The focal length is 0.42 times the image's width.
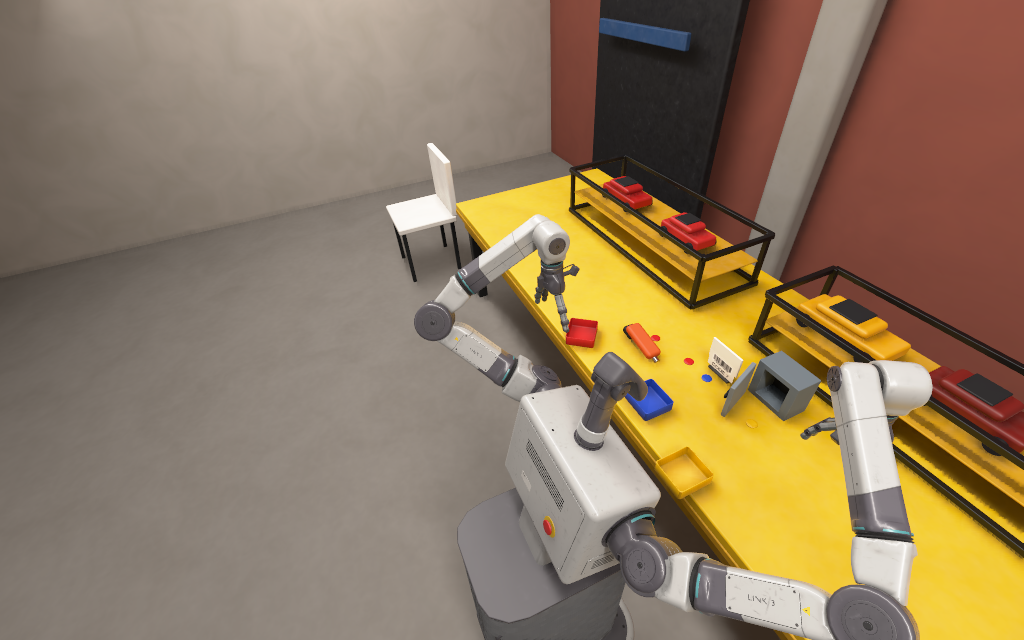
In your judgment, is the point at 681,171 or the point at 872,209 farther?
the point at 681,171

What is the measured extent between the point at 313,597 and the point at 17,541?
157.7 centimetres

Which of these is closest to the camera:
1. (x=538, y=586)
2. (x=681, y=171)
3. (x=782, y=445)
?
(x=538, y=586)

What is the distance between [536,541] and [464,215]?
216.3 centimetres

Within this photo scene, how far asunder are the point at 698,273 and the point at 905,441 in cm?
88.6

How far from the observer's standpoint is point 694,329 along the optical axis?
1934 millimetres

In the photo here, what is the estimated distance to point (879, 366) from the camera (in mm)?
780

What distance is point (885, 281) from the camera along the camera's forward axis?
247.9 cm

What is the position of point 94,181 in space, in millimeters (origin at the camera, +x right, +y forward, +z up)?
(-3689, 3994, 1224)

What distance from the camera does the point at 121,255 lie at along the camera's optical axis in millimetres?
4301

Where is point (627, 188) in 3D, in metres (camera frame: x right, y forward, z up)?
(0.624, 2.442, 0.711)

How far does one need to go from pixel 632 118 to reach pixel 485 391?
8.365ft

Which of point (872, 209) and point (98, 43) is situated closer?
point (872, 209)

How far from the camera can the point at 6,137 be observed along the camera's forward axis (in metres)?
3.610

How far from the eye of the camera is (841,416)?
777 millimetres

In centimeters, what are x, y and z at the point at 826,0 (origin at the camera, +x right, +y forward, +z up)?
(153.1, 220.0, 155.5)

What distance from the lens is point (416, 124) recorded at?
4.808m

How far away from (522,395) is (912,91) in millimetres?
2411

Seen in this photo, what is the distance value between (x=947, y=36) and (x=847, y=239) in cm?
100.3

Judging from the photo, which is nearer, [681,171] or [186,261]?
[681,171]

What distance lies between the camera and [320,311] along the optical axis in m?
3.428

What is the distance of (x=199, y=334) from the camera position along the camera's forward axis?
330.9 cm

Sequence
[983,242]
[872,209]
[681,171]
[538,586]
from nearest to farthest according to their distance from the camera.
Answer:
[538,586], [983,242], [872,209], [681,171]
